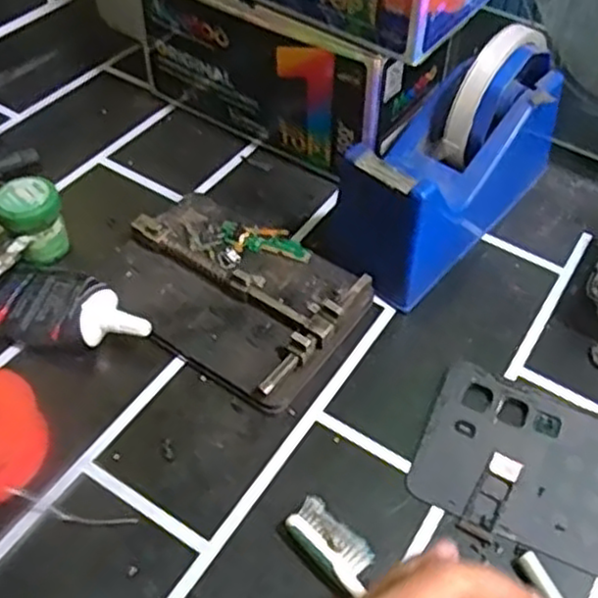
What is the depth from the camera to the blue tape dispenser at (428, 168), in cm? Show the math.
Edges: (546, 41), (329, 258)
True size parallel to the image plane: about 17.0 cm
Apparent size = sqrt((546 - 329)^2 + (258 - 41)^2) = 307 px
Focal length: about 730 px
Depth = focal length * true size / apparent size = 730 * 17.0 / 307 = 40.4 cm
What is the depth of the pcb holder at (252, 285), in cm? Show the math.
Edges: (130, 220), (333, 353)
True size parallel to the image plane: about 12.6 cm
Apparent size = sqrt((333 - 130)^2 + (353 - 220)^2) = 243 px
Depth = focal length * true size / apparent size = 730 * 12.6 / 243 = 37.9 cm
